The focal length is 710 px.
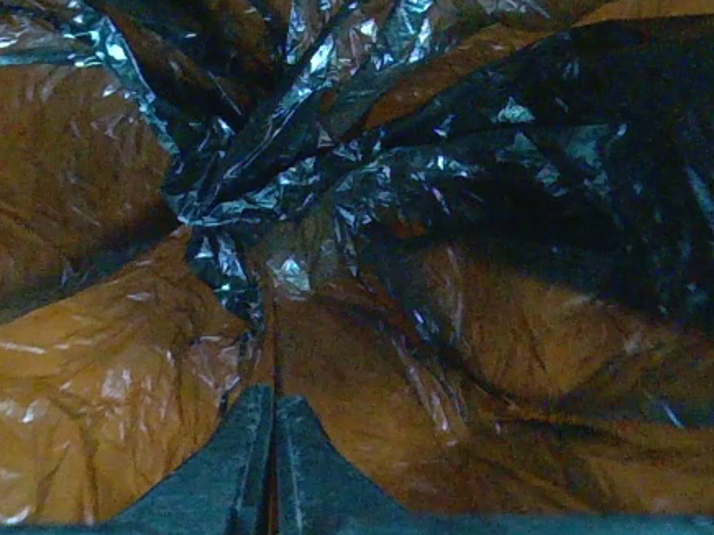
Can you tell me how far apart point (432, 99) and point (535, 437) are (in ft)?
0.258

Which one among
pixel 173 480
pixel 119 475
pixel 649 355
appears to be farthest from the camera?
pixel 119 475

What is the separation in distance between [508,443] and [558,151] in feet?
0.217

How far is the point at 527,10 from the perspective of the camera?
0.134m

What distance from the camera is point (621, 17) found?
0.122 metres

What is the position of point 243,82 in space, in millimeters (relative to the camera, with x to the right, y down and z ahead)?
(-29, -47, 183)

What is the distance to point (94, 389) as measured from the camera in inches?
7.49

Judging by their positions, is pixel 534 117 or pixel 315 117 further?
pixel 315 117

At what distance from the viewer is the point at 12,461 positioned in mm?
167

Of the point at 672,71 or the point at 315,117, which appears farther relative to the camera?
the point at 315,117

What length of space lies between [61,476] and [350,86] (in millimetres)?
120

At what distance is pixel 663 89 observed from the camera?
111mm

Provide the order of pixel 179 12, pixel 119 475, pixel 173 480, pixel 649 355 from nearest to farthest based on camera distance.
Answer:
1. pixel 173 480
2. pixel 649 355
3. pixel 179 12
4. pixel 119 475

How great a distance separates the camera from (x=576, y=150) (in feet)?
0.471

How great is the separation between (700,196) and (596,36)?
3.6 cm

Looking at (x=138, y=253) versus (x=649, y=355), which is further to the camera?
(x=138, y=253)

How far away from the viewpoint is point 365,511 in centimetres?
8.3

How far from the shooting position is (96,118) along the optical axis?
198 mm

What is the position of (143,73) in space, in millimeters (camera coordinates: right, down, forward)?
(-54, -49, 180)

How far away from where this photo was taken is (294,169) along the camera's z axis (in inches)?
7.87

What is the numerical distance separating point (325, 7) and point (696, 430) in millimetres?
119

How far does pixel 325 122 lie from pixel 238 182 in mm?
29

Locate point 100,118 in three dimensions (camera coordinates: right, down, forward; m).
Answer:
(-0.073, -0.042, 0.199)
